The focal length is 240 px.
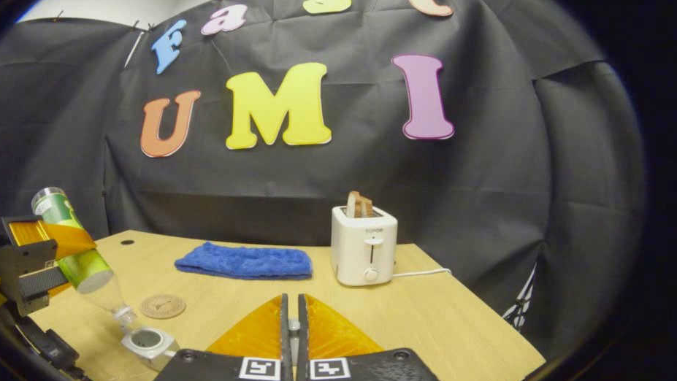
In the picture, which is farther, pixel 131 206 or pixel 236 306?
pixel 131 206

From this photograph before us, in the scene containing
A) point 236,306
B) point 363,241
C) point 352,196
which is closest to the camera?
point 236,306

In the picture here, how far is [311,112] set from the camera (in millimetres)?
717

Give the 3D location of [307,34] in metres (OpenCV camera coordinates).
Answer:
(-0.075, -0.648, 0.702)

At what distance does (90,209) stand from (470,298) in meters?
1.528

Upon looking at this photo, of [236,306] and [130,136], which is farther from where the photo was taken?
[130,136]

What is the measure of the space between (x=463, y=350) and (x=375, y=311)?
0.195 m

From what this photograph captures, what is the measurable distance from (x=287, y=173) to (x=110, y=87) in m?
1.188

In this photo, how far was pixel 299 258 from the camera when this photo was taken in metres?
0.611

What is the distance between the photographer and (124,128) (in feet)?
2.578

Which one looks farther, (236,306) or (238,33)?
(238,33)

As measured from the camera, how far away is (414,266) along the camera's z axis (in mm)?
603

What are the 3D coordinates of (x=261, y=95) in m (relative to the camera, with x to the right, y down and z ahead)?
(-0.245, -0.372, 0.732)

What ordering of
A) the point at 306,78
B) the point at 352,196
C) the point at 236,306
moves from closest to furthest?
the point at 236,306 → the point at 352,196 → the point at 306,78

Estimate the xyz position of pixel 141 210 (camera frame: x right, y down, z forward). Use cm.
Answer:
(-87.5, 8.5, 81.0)

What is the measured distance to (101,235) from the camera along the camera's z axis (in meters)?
0.747

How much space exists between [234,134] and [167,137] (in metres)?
0.333

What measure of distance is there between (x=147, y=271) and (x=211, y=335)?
352 millimetres

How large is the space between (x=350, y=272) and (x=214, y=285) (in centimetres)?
31.2

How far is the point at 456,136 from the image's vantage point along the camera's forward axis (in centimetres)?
66.5

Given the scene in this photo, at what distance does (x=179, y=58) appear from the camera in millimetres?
755

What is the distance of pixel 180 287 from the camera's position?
16.08 inches

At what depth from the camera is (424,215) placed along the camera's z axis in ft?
2.350
